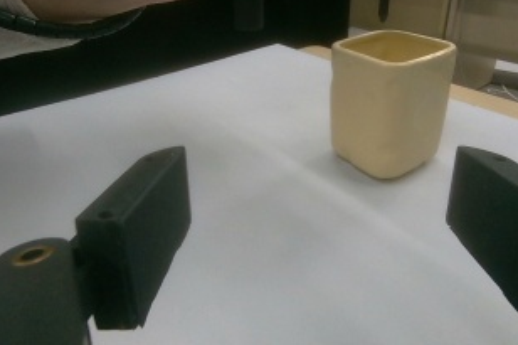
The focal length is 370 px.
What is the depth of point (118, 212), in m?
0.065
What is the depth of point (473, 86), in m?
1.783
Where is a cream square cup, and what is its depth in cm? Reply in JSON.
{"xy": [394, 64], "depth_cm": 26.8}
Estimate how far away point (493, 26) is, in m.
1.461
